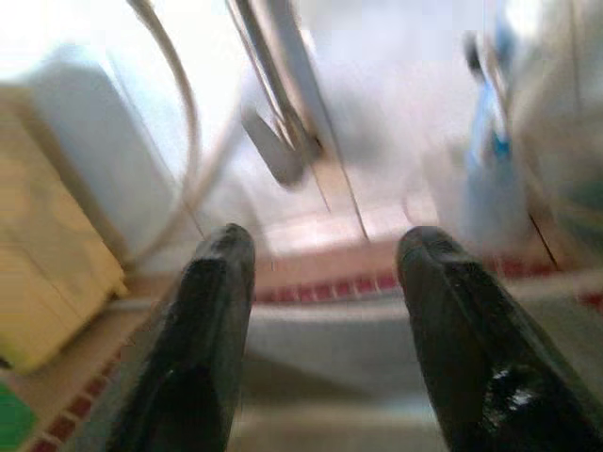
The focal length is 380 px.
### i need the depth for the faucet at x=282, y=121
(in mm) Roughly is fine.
Estimated at 320 mm.

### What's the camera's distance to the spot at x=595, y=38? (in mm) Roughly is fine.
Roughly 268 mm.

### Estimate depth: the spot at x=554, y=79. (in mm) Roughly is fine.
It's 285 mm away.

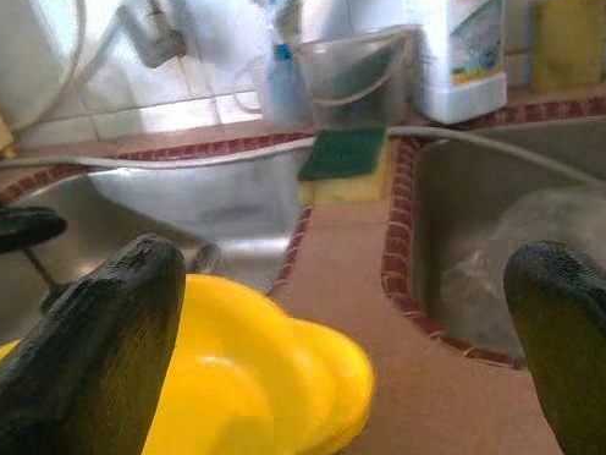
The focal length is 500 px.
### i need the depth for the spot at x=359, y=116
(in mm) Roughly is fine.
Estimated at 478 mm.

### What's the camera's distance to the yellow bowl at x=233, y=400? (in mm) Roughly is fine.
Roughly 205 mm.

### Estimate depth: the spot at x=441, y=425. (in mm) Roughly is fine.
It's 212 mm away.

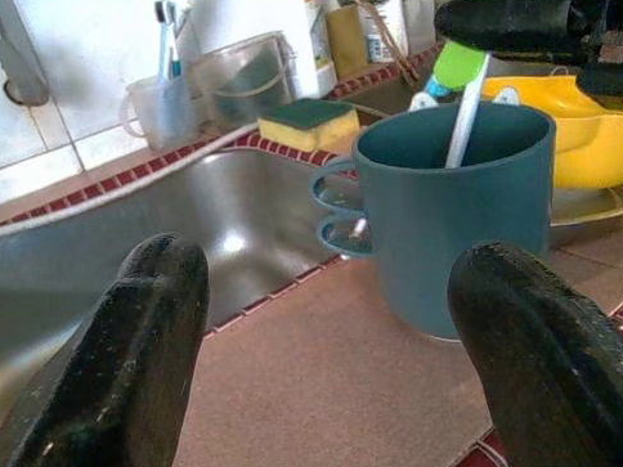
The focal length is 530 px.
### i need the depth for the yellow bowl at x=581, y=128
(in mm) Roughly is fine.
Estimated at 265 mm.

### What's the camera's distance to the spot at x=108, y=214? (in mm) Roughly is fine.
Roughly 567 mm.

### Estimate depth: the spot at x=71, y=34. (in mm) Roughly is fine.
It's 574 mm away.

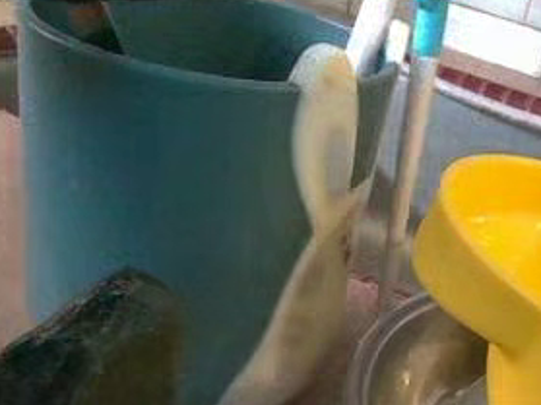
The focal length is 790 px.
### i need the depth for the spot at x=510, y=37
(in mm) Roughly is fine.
Estimated at 646 mm.

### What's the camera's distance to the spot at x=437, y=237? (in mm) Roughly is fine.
Roughly 151 mm.

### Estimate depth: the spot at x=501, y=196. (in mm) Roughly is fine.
It's 167 mm away.

